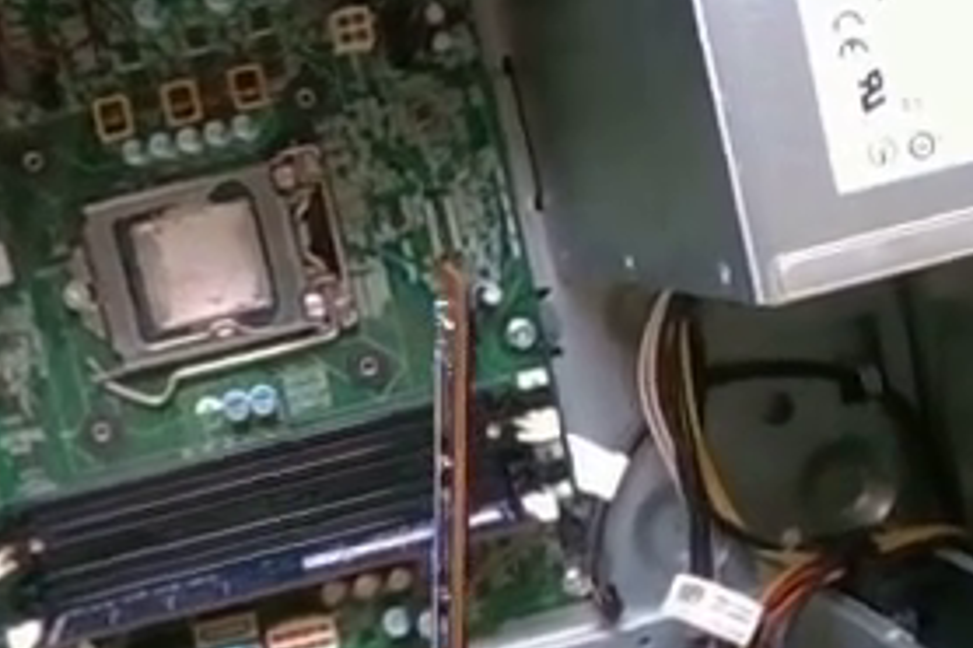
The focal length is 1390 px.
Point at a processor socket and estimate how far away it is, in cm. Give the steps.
Location: (208, 267)
Opposite edges: (96, 291), (338, 235)
Size in the image = sqrt((338 - 96)**2 + (291 - 235)**2) = 248 px
True size ~ 6.7 cm
Depth = focal length * true size / size in the image = 1390 * 6.7 / 248 = 37.6 cm
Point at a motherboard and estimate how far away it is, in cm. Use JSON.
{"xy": [22, 232], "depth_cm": 37.2}
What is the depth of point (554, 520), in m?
0.391
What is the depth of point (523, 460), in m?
0.374
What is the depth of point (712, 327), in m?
0.398
